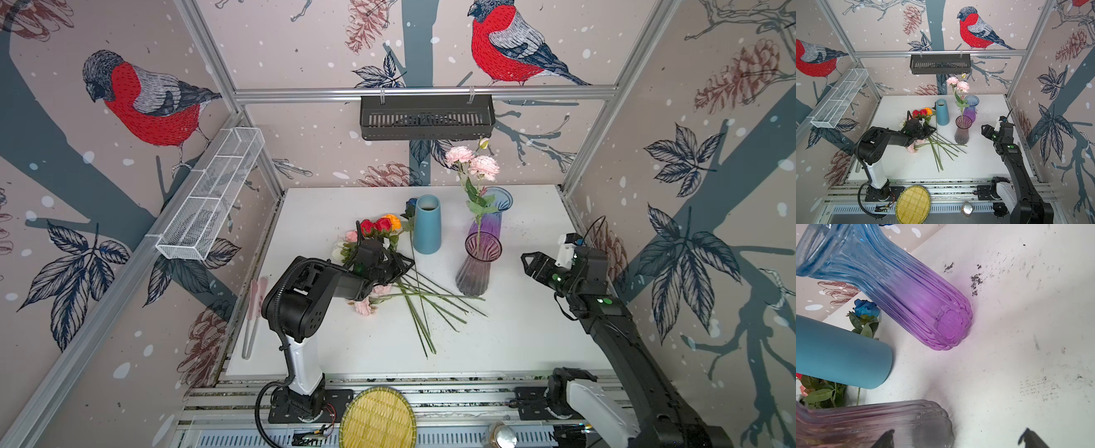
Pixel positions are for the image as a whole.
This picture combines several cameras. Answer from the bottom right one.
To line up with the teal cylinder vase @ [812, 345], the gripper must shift left.
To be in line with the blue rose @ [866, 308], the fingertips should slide 23 centimetres left.
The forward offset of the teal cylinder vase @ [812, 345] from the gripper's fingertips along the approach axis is 17 centimetres.
